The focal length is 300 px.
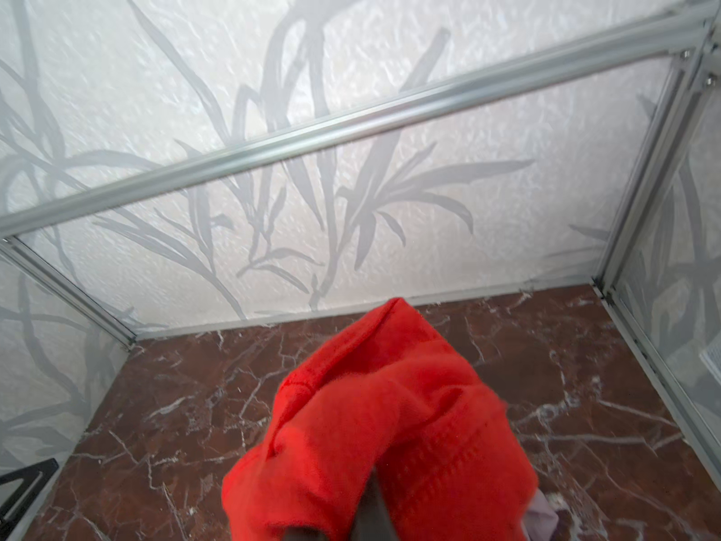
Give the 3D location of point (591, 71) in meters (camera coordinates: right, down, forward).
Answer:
(0.283, -0.230, 0.405)

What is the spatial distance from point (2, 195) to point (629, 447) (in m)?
1.14

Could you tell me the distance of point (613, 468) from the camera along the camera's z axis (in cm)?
42.8

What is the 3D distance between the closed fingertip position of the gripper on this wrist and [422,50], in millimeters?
449

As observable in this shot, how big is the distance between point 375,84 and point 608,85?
302 millimetres

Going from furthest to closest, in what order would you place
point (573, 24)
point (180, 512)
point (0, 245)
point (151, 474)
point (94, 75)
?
point (0, 245)
point (151, 474)
point (180, 512)
point (94, 75)
point (573, 24)

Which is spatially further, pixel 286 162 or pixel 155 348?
pixel 155 348

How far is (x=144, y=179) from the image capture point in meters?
0.51

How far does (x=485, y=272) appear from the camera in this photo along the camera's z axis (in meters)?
0.66

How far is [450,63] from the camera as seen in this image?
1.347 ft

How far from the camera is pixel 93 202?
1.751ft

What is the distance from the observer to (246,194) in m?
0.55

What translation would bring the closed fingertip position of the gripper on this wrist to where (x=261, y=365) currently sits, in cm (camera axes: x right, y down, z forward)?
(-21.6, 14.9, 57.0)

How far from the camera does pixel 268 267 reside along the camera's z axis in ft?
2.20

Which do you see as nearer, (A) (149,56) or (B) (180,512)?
(A) (149,56)

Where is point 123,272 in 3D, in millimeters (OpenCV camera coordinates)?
(-581, 6, 693)

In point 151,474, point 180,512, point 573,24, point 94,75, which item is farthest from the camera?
point 151,474

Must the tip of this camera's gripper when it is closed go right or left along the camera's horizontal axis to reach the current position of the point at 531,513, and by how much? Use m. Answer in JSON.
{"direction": "right", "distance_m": 0.214}

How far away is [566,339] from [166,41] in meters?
0.75

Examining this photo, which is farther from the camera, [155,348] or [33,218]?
[155,348]

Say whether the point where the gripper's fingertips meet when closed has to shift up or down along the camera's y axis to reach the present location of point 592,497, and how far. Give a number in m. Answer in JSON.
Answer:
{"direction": "down", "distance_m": 0.219}

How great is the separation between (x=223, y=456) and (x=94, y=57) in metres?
0.64

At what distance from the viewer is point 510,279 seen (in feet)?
2.19

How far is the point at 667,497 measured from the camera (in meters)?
0.40

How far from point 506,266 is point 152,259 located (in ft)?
2.53

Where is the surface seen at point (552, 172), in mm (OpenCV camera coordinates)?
(301, -144, 512)

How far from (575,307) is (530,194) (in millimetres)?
215
